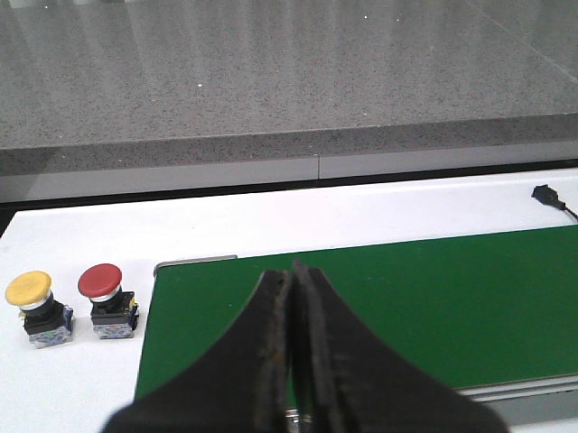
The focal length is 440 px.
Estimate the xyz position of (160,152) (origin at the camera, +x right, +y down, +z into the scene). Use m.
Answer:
(-0.166, -0.056, 0.569)

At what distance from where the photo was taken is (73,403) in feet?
1.30

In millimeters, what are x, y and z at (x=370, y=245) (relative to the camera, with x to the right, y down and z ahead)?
(80, 48, 435)

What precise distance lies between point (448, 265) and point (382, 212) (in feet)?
0.57

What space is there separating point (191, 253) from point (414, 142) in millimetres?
319

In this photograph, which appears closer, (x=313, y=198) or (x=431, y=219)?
(x=431, y=219)

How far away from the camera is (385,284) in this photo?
398mm

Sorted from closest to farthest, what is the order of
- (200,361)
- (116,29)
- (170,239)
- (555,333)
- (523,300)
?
1. (200,361)
2. (555,333)
3. (523,300)
4. (170,239)
5. (116,29)

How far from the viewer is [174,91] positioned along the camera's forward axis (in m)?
0.66

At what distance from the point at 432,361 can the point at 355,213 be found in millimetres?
263

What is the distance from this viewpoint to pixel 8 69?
745 mm

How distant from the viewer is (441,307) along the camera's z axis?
1.235 feet

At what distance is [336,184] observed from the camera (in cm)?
63.3

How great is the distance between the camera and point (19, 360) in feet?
1.41

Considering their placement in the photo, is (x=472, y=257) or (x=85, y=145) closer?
(x=472, y=257)

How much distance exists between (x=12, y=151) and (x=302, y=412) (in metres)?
0.59

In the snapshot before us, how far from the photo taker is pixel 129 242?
1.811 ft

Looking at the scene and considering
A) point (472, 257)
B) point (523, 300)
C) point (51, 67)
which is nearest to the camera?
point (523, 300)

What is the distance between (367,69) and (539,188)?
11.94 inches

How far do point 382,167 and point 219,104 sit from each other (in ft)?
0.81

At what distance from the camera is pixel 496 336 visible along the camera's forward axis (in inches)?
13.85

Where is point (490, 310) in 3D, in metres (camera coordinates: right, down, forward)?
(0.167, 0.095, 0.372)

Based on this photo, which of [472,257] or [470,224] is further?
[470,224]
